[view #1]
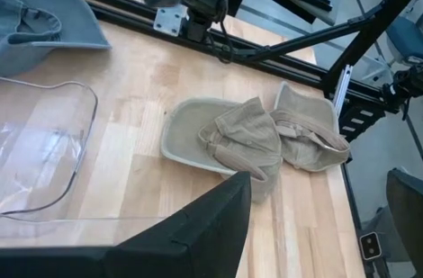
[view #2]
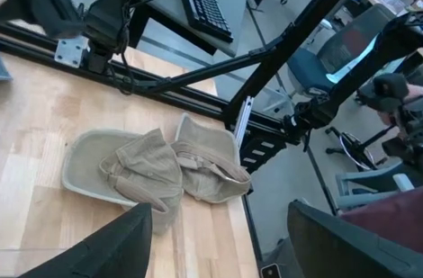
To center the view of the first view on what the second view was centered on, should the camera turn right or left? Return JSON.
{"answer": "right"}
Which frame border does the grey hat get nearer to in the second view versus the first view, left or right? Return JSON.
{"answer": "left"}
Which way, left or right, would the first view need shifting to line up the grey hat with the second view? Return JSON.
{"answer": "left"}
